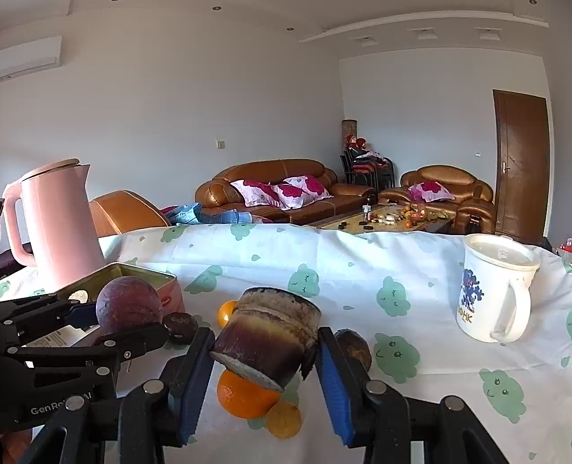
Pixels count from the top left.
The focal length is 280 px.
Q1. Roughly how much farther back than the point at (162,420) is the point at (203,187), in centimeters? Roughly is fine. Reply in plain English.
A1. Subtracting the depth of the point at (162,420) from that of the point at (203,187) gives 267 centimeters.

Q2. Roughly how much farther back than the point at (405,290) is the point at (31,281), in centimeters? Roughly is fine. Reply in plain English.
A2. Subtracting the depth of the point at (405,290) from that of the point at (31,281) gives 5 centimeters.

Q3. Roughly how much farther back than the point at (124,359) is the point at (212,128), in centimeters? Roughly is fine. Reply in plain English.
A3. Subtracting the depth of the point at (124,359) from that of the point at (212,128) gives 270 centimeters.

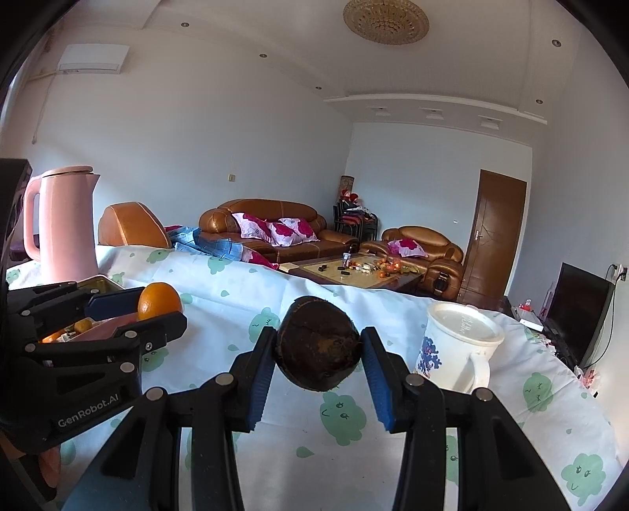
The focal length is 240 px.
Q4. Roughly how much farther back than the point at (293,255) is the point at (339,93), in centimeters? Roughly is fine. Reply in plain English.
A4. Subtracting the depth of the point at (293,255) from that of the point at (339,93) gives 69 centimeters.

